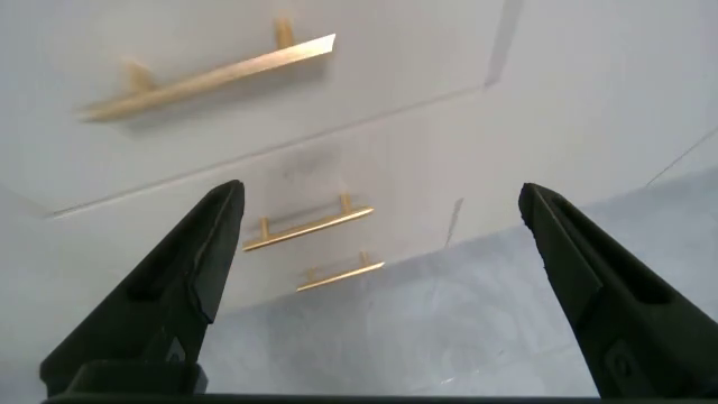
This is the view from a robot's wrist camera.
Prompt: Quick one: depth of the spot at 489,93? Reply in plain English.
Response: The depth of the spot at 489,93 is 360 mm.

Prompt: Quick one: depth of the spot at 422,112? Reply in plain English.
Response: The depth of the spot at 422,112 is 353 mm.

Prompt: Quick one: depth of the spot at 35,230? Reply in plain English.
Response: The depth of the spot at 35,230 is 325 mm.

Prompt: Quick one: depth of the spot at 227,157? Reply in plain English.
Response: The depth of the spot at 227,157 is 323 mm.

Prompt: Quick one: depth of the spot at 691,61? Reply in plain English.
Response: The depth of the spot at 691,61 is 417 mm.

